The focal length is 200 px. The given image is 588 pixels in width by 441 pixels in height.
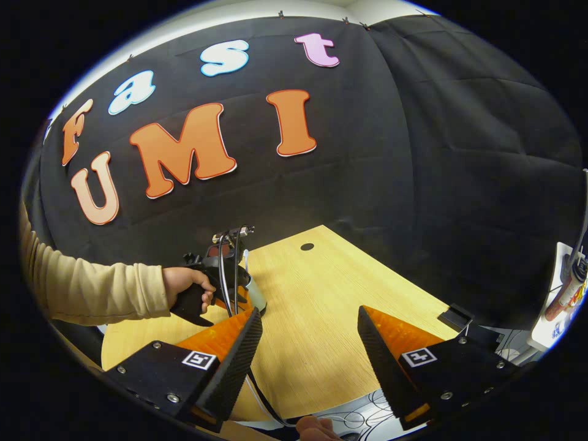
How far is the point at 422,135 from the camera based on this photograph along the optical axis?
71.3 cm

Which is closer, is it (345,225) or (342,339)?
(342,339)

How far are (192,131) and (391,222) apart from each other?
3.496ft

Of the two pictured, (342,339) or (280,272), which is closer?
(342,339)

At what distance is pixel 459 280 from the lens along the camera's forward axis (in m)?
0.758

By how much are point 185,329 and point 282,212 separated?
1.938 feet

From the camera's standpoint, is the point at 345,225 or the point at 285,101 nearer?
the point at 285,101

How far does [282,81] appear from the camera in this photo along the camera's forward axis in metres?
0.594

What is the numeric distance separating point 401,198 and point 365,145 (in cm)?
39.8

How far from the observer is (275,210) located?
0.776 metres

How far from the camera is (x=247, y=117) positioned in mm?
617

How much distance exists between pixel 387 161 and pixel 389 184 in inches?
5.37

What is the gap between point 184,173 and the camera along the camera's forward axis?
616 millimetres

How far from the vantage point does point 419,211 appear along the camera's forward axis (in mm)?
898

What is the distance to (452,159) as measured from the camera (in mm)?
635

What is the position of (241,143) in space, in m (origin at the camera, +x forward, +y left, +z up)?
(0.645, 0.194, 0.316)

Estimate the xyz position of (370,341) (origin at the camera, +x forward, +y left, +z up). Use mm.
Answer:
(103, -50, -93)
